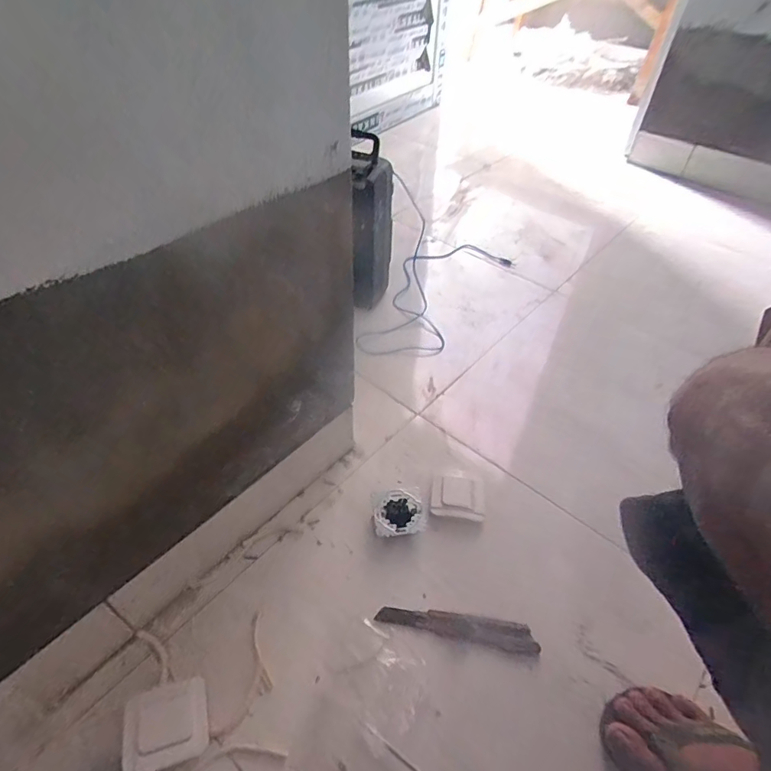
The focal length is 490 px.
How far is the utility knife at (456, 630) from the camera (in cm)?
60.0
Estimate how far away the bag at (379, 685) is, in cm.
55.3
